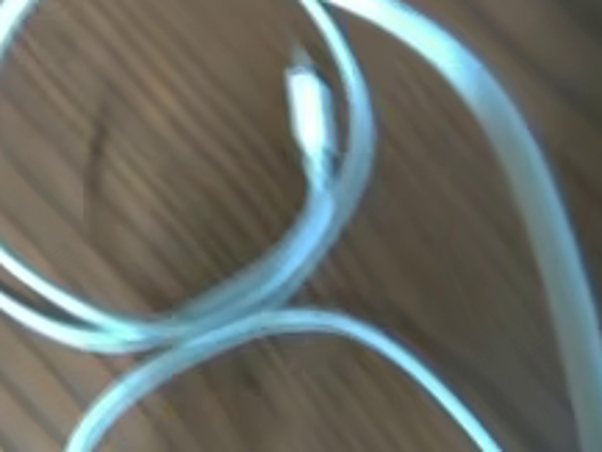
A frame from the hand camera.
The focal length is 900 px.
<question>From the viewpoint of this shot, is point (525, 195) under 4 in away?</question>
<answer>No</answer>
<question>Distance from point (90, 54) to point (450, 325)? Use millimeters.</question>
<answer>About 112 mm apart.</answer>
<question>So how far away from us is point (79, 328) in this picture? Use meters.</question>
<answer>Looks like 0.212 m.</answer>
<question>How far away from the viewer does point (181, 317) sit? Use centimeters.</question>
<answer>Maybe 21.5 cm.</answer>
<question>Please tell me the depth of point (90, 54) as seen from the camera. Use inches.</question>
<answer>Its depth is about 9.1 in.</answer>
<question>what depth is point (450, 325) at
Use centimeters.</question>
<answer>Depth: 22.2 cm.</answer>
